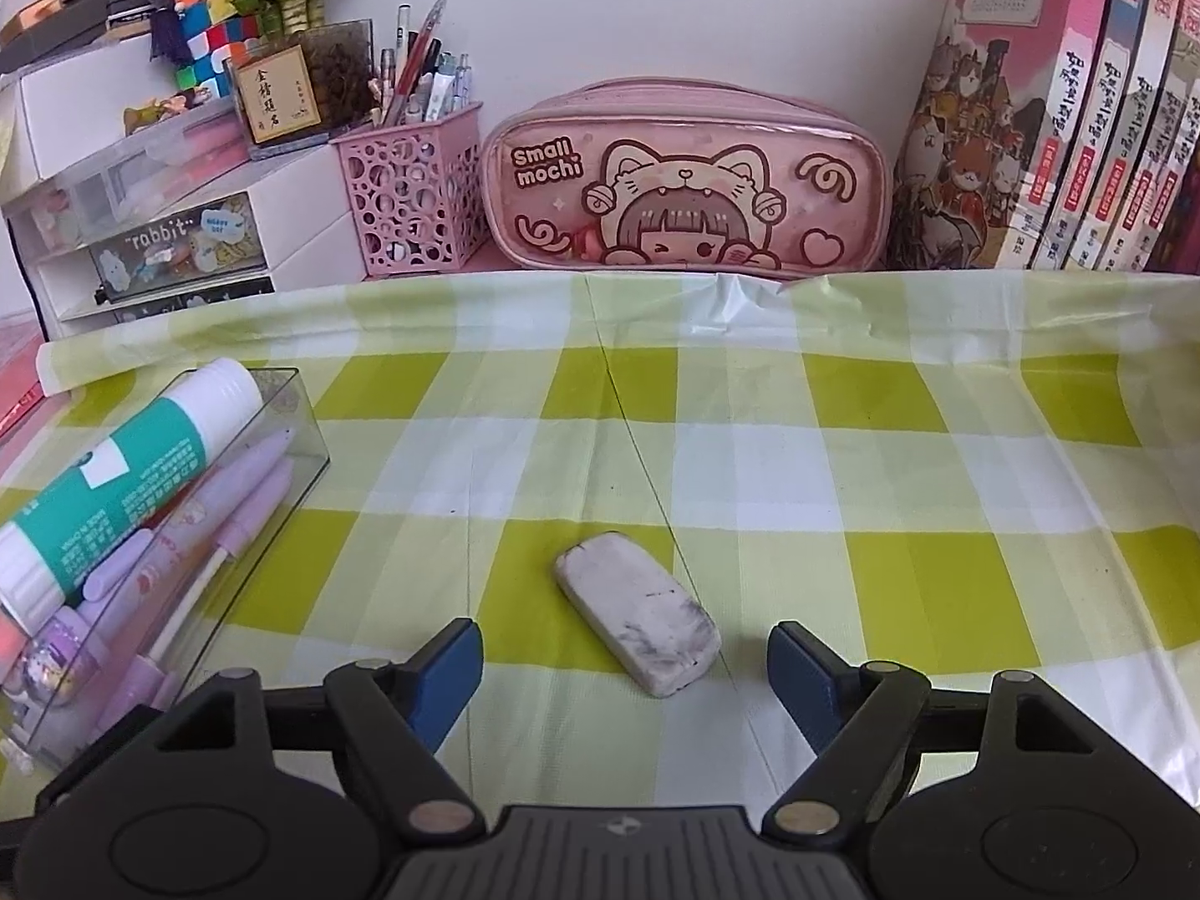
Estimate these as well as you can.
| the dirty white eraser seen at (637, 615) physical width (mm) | 26 |
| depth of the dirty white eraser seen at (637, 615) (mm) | 160 |
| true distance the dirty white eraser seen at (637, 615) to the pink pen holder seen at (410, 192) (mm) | 301 |
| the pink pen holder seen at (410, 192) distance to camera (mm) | 330 |
